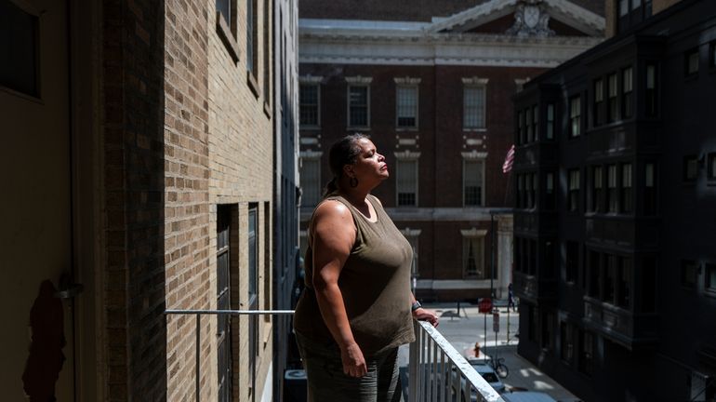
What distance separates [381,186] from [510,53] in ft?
40.1

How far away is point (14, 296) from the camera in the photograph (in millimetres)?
2193

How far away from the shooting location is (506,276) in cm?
3669

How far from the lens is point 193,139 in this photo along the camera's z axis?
4.11m

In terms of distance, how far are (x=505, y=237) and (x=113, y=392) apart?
36.0m

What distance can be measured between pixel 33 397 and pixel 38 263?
1.80ft

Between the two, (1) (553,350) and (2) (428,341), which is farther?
(1) (553,350)

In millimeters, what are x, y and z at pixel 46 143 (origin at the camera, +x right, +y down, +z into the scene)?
(-1343, -246, 2418)

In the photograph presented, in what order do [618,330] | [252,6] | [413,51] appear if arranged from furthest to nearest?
1. [413,51]
2. [618,330]
3. [252,6]

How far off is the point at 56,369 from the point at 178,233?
1.31 m

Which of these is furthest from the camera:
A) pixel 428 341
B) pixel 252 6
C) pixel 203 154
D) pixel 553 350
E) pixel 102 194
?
pixel 553 350

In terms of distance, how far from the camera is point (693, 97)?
16875mm

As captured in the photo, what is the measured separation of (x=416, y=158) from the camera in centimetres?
3725

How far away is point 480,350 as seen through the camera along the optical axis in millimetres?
27547

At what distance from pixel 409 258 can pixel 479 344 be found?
26.4 metres

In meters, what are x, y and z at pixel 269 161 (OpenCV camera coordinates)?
(-1.76, -0.78, 11.10)

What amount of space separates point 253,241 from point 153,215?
534 cm

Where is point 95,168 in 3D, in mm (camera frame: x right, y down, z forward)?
(-1262, -154, 2697)

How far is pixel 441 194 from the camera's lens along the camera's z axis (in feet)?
121

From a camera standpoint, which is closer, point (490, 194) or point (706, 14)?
point (706, 14)

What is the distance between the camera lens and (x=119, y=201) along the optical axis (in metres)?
2.74

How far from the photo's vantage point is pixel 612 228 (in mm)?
19953

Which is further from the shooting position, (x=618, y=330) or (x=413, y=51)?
(x=413, y=51)
